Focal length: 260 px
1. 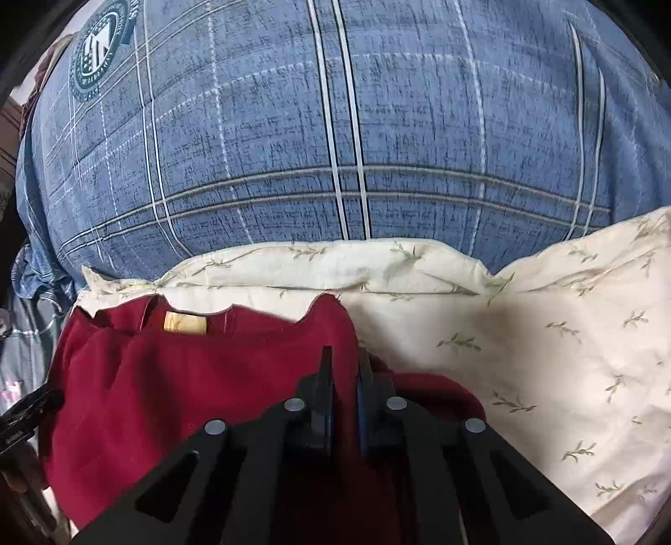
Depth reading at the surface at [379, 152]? 0.126 m.
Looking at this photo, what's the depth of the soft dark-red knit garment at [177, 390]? 0.119 m.
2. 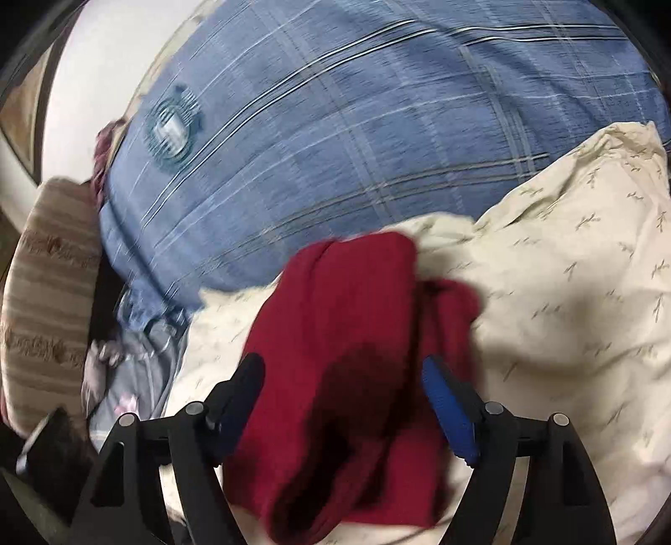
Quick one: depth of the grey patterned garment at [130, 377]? 0.447 m.
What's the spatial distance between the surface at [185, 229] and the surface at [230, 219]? 0.116 m.
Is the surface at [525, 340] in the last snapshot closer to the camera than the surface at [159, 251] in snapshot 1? Yes.
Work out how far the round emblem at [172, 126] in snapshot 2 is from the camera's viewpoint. 0.271 m.
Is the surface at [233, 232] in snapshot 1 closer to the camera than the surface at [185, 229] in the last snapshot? Yes.
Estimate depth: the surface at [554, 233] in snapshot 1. 0.119 m.
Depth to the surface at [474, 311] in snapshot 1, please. 0.146 m.
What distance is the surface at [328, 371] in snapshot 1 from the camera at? 0.094 m.
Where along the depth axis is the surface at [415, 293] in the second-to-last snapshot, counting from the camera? 0.165 m.
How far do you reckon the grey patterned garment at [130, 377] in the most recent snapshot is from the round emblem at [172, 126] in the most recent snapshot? 0.564 m.
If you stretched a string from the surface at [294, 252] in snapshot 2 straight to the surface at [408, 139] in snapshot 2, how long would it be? 0.201 m.
